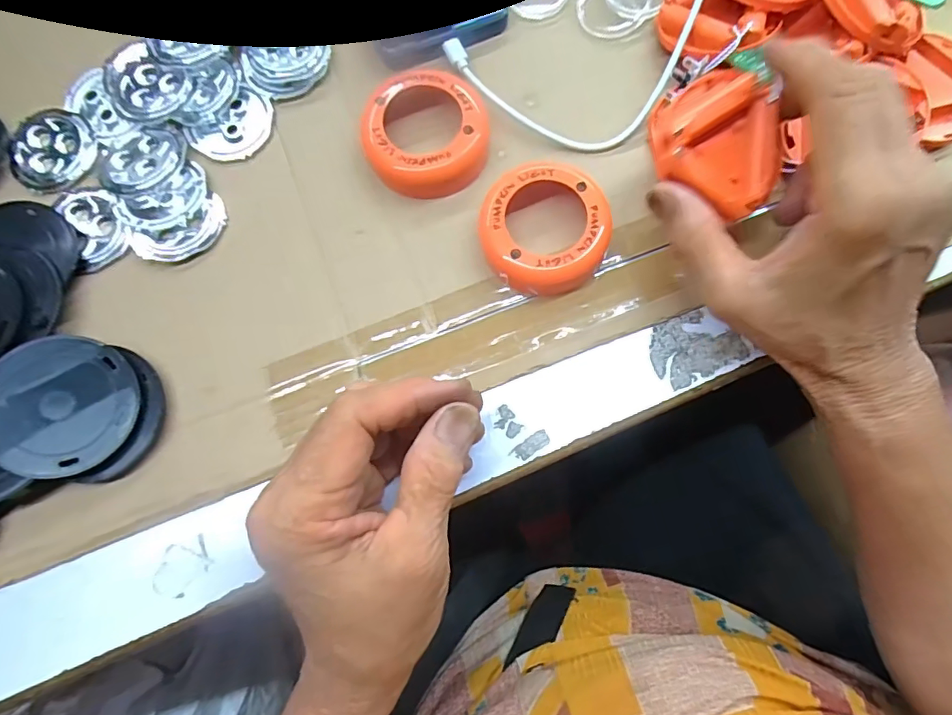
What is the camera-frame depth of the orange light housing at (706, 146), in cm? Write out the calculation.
Opposite edges: (730, 67), (730, 224)
True span parallel to the image plane ≈ 7.4 cm
Apparent span = 224 - 67 = 157 px
Focal length ≈ 510 px
Distance from the camera = focal length × true span / apparent span = 510 × 7.4 / 157 = 24.0 cm
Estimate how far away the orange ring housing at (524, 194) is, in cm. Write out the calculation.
Opposite edges: (477, 228), (612, 228)
True span parallel to the image plane ≈ 7.0 cm
Apparent span = 612 - 477 = 135 px
Distance from the camera = focal length × true span / apparent span = 510 × 7.0 / 135 = 26.4 cm
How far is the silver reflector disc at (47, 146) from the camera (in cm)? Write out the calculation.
Opposite edges: (7, 150), (98, 150)
True span parallel to the image plane ≈ 5.1 cm
Apparent span = 98 - 7 = 91 px
Distance from the camera = focal length × true span / apparent span = 510 × 5.1 / 91 = 28.6 cm
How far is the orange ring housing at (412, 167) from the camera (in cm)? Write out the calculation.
Opposite edges: (359, 132), (490, 132)
True span parallel to the image plane ≈ 7.1 cm
Apparent span = 490 - 359 = 131 px
Distance from the camera = focal length × true span / apparent span = 510 × 7.1 / 131 = 27.6 cm
